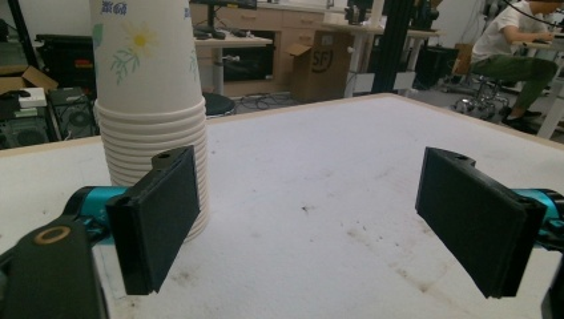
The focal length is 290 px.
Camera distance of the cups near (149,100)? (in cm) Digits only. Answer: 17.4
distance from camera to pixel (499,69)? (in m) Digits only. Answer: 2.531
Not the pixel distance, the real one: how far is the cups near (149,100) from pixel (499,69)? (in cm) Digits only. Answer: 318.2
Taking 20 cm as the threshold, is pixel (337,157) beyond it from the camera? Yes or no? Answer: Yes
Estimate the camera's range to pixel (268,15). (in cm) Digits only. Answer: 270.0
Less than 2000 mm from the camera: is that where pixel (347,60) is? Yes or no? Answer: No
